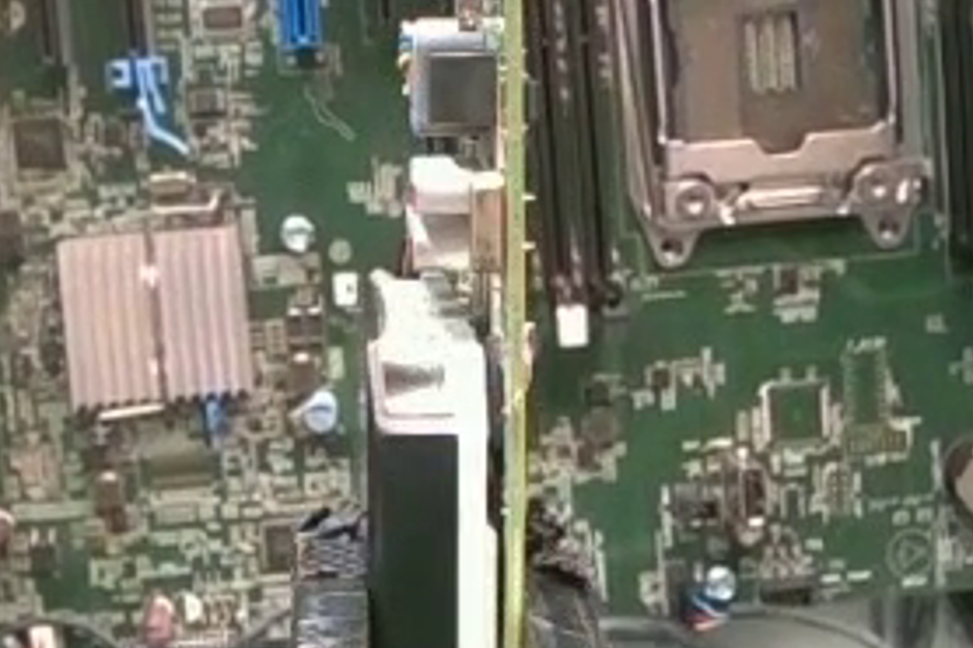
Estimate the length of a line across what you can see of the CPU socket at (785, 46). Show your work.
Real size ≈ 7.3 cm
Edges: (622, 60), (908, 37)
Size in pixels = √((908 − 622)² + (60 − 37)²) = 287 px
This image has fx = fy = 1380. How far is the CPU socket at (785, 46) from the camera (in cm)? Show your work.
Depth = focal length × real size ÷ size in pixels = 1380 × 7.3 ÷ 287 = 35.1 cm
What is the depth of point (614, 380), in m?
0.350
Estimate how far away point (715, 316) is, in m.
0.350
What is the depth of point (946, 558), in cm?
35.6
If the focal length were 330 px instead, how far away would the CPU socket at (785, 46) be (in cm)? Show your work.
Depth = focal length × real size ÷ size in pixels = 330 × 7.3 ÷ 287 = 8.4 cm
